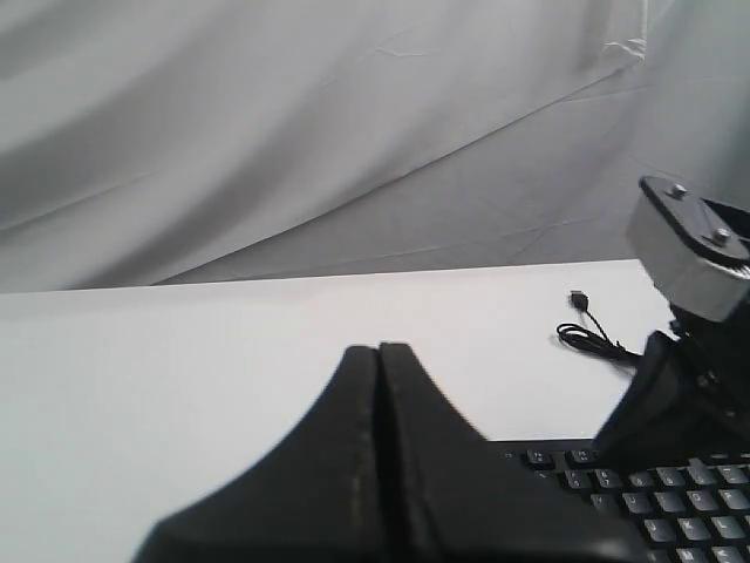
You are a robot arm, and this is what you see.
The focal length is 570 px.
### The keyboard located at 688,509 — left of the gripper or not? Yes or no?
no

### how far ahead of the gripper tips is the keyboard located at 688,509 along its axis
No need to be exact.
0.09 m from the fingertips.

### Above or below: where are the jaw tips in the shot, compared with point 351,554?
In the shot, the jaw tips are above point 351,554.

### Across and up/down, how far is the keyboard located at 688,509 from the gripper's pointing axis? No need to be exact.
It's 0.13 m right and 0.11 m down.

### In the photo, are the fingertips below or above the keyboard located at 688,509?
In the photo, the fingertips are above the keyboard located at 688,509.

